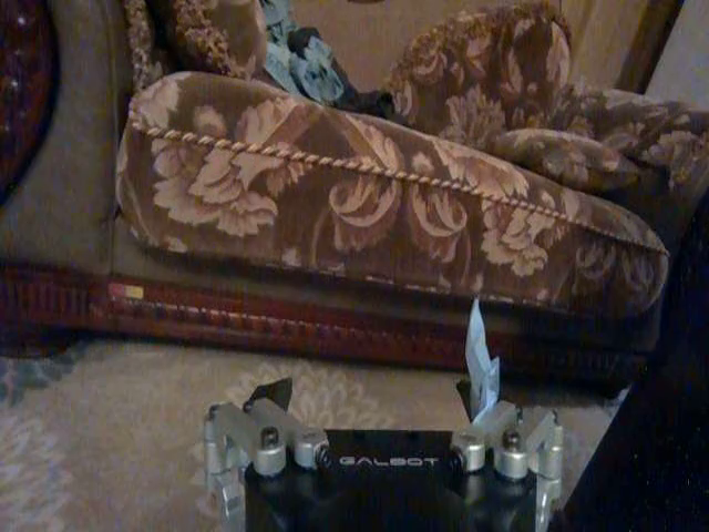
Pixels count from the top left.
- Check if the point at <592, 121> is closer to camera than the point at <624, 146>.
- nope
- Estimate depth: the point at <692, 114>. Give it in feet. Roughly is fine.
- approx. 3 ft
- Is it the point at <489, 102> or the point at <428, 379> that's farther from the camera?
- the point at <489, 102>
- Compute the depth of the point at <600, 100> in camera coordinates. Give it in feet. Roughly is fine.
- approx. 5 ft
